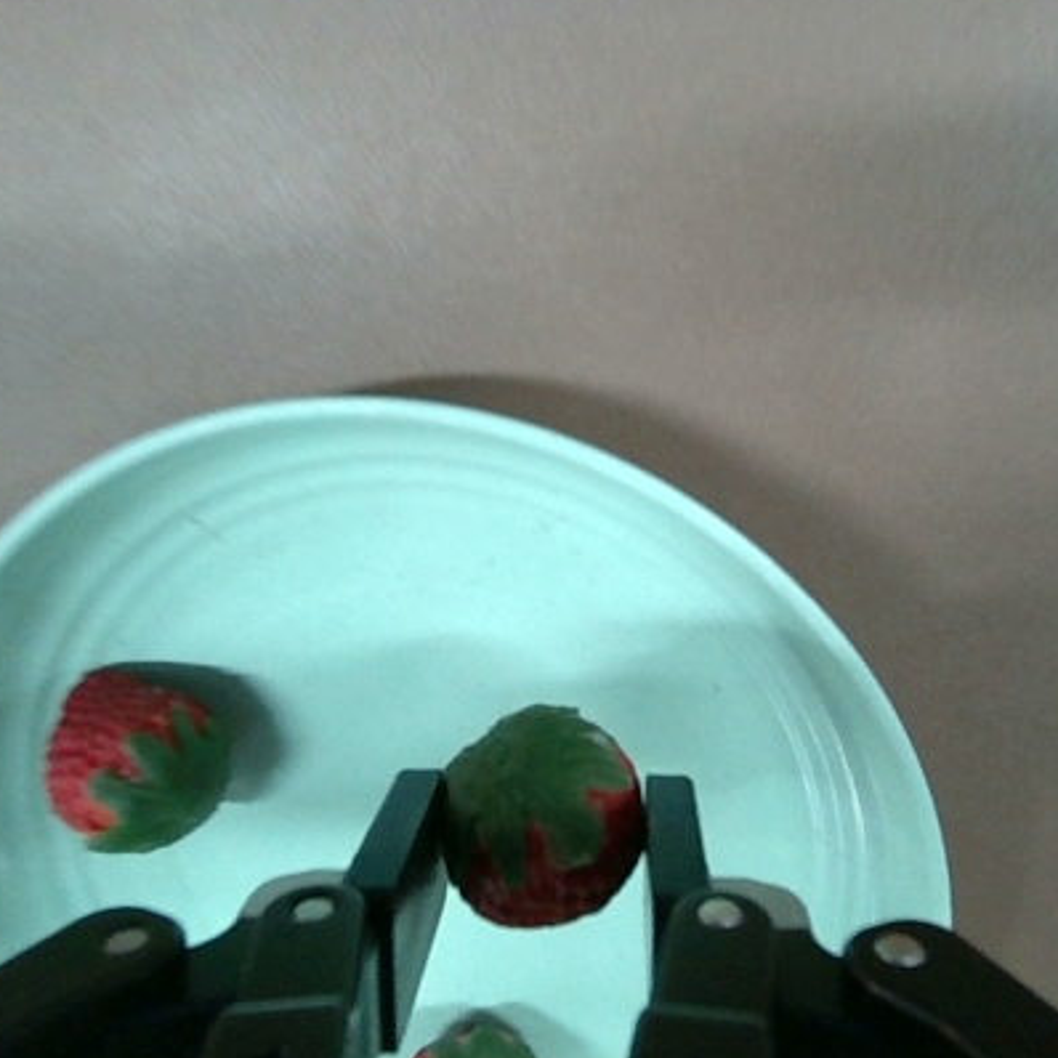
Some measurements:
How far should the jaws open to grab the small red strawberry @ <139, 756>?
3.2cm

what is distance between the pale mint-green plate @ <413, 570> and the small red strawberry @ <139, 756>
5.9cm

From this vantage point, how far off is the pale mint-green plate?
19.7cm

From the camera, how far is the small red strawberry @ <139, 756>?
18.6cm

